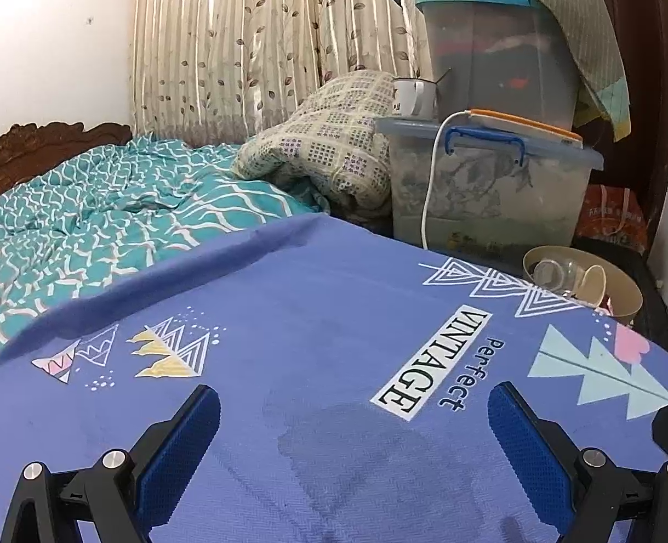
[request] So how far away from us is the teal quilt at (101, 236) in this picture? Use mm.
[reply] 769
[request] does pixel (378, 114) sit further than 480 mm away from the lens
[reply] yes
[request] Depth comparison between pixel (93, 391) and pixel (577, 147): which is farther?
[reply] pixel (577, 147)
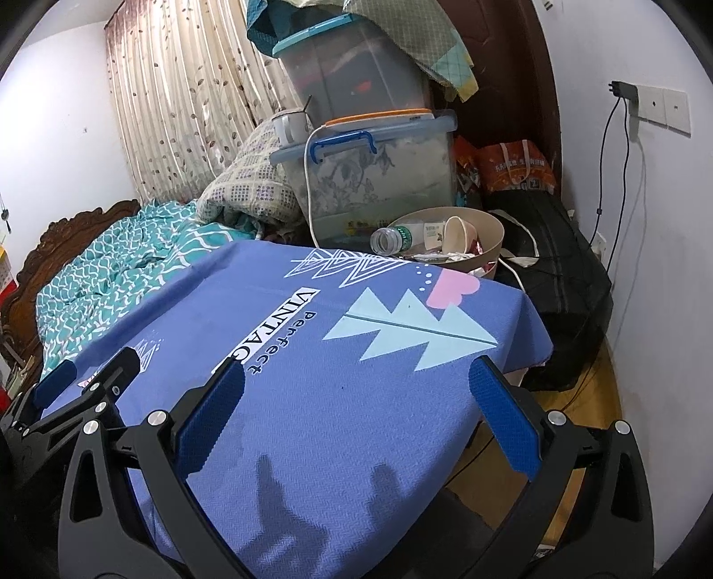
[request] So how far away from us is the paper cup at (459, 236) in this picture? Use mm.
[reply] 448
[request] does the blue printed cloth at (357, 401) sit further than 500 mm away from the lens
[reply] no
[request] Depth comparison between the black bag at (561, 285) and pixel (318, 458): which is farther?
[reply] black bag at (561, 285)
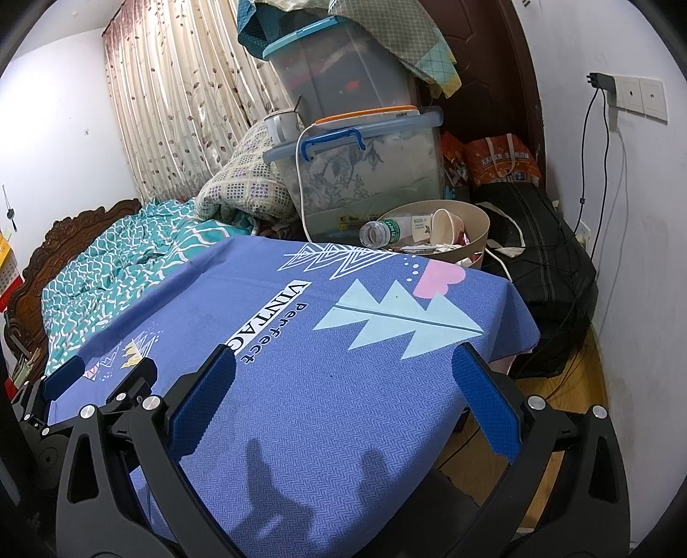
[request] So how far away from us is the white mug at (281, 125) in this picture? Use mm.
[reply] 570
[request] does the cream paper cup at (445, 225) sit further than 200 mm away from the lens
[reply] yes
[request] Depth comparison between pixel (413, 296) and the blue cloth at (322, 386): which is farther?
[reply] pixel (413, 296)
